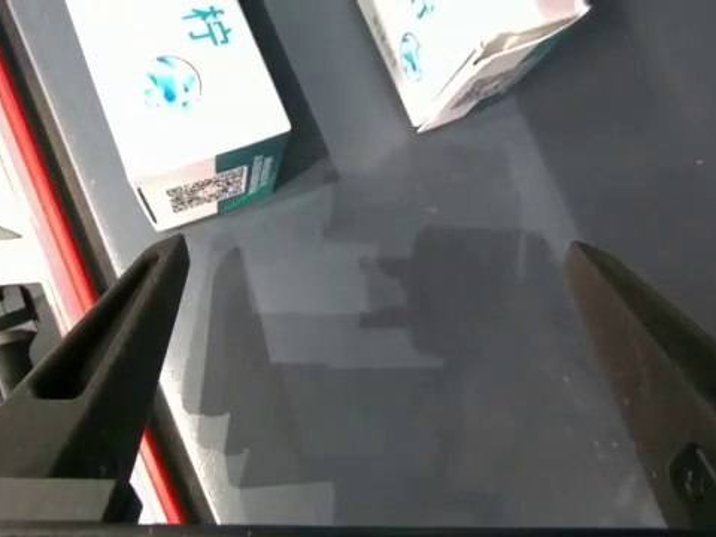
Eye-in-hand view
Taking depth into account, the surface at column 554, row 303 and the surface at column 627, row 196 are 5.7 cm apart.
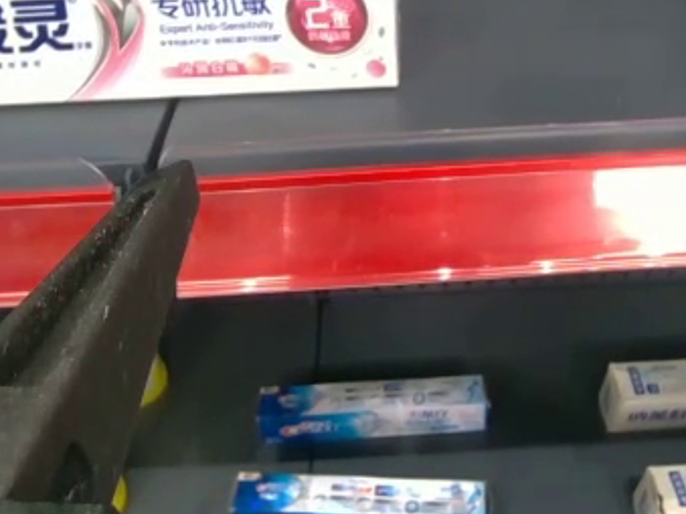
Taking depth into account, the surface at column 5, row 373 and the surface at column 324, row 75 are 18.4 cm apart.
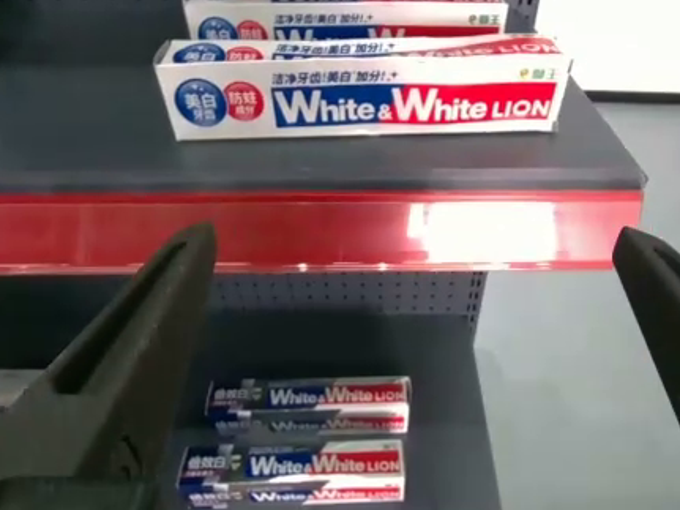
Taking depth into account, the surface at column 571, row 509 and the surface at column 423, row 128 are 99.4 cm apart.
